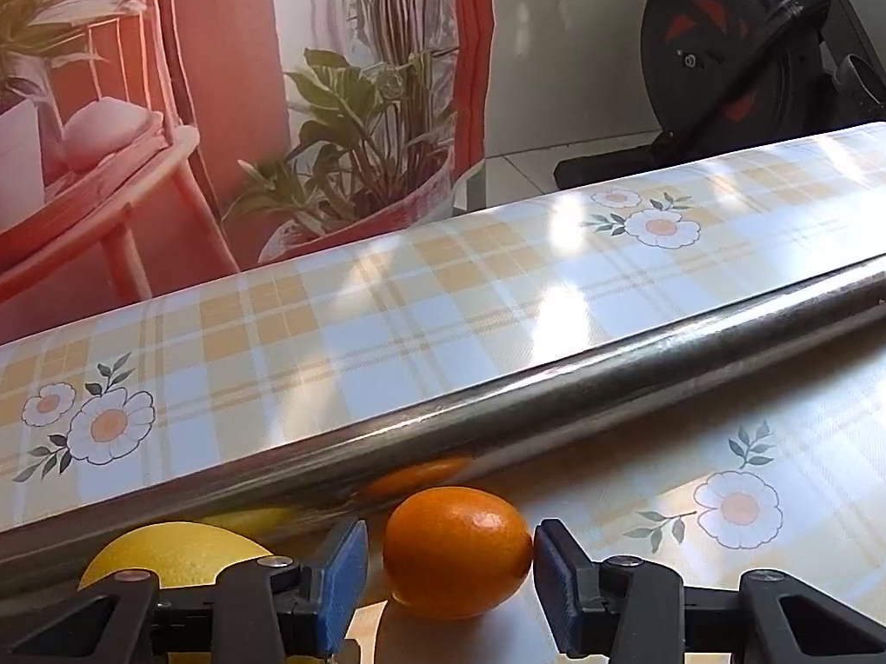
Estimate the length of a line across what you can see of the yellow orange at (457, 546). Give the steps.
Real size ≈ 3.4 cm
Edges: (457, 487), (457, 619)
Size in the image = 619 - 487 = 132 px
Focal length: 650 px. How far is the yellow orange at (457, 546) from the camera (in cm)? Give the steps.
Distance from the camera = focal length × real size / size in the image = 650 × 3.4 / 132 = 16.7 cm
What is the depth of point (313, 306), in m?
0.276
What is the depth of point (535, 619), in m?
0.171
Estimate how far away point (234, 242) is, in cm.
62.8
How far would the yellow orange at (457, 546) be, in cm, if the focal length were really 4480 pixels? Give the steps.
Distance from the camera = focal length × real size / size in the image = 4480 × 3.4 / 132 = 115.4 cm
